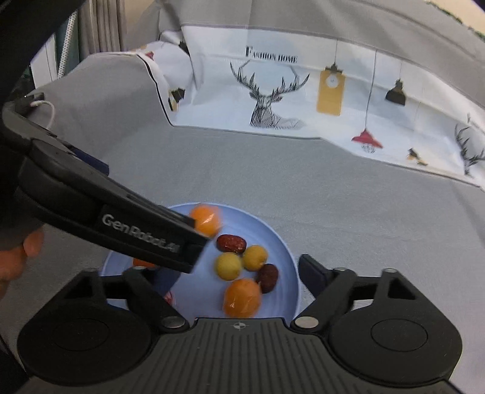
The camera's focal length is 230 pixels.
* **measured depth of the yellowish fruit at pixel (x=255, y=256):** 9.0 in.
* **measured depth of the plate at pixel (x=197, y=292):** 8.3 in.
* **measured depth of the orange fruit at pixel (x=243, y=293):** 7.4 in.
